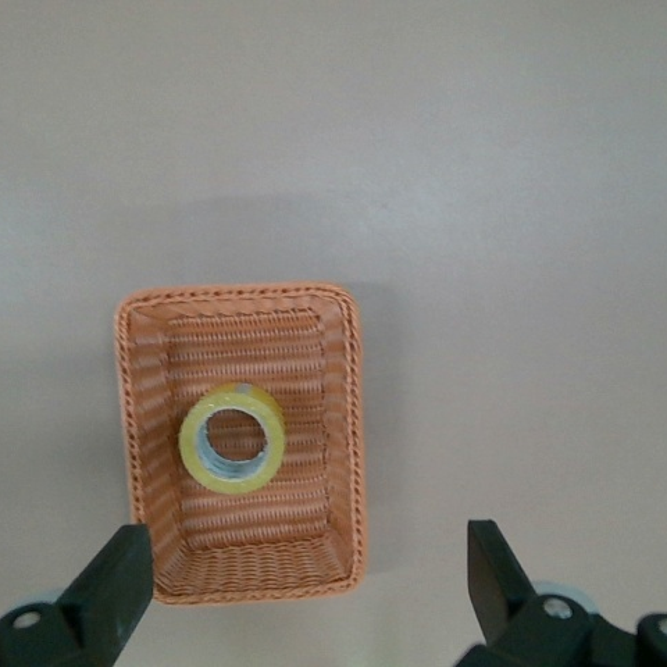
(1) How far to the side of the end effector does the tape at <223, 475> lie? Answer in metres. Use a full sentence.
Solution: Lining my fingers up with the tape at <223, 475> takes a sideways move of 0.117m to the left.
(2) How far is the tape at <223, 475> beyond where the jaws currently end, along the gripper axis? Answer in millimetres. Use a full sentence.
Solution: The remaining forward travel before the fingers are even with the tape at <223, 475> is 401mm.
